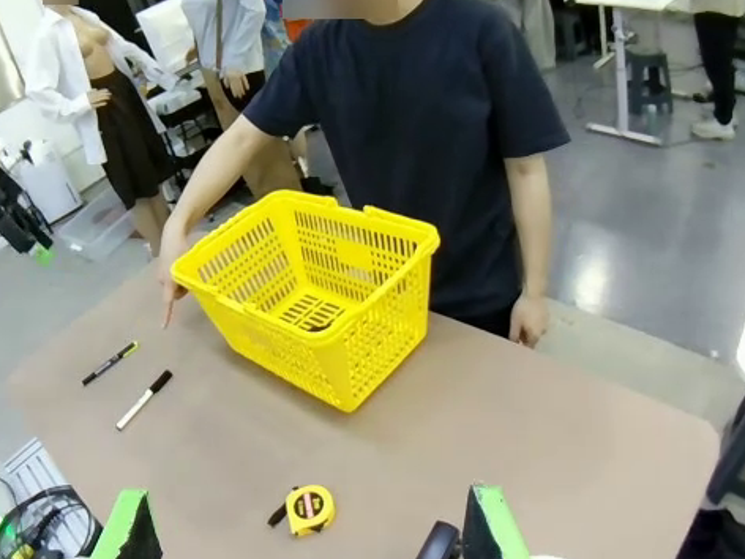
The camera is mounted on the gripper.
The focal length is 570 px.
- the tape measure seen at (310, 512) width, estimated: 7cm.
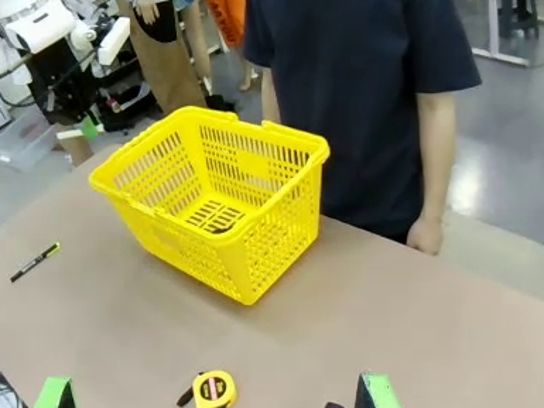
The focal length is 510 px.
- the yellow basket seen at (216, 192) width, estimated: 37cm.
